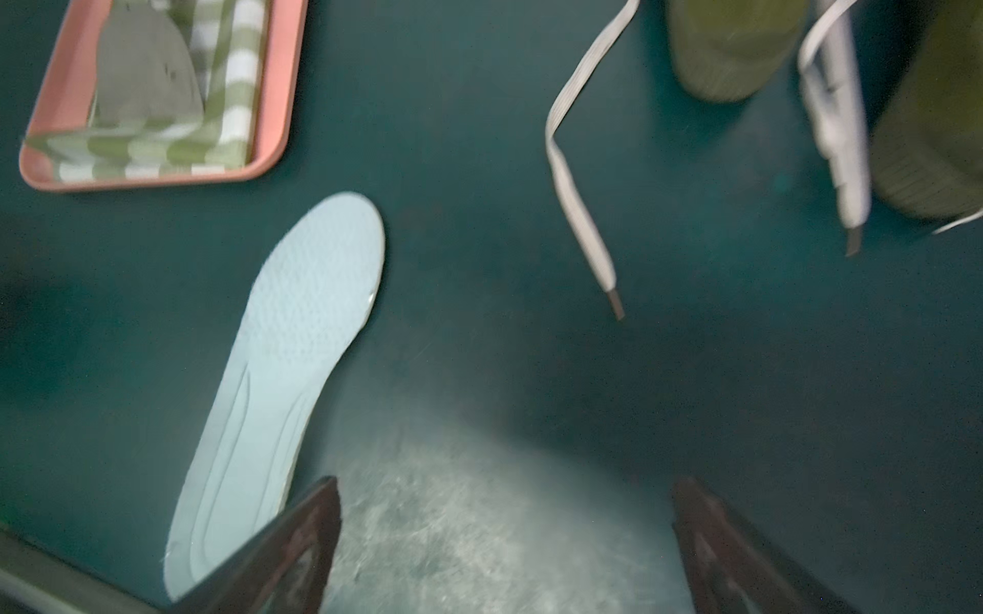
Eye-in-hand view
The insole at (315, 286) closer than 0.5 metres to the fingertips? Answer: Yes.
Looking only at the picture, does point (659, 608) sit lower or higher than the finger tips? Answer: Lower.
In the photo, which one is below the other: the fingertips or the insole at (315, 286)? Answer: The fingertips.
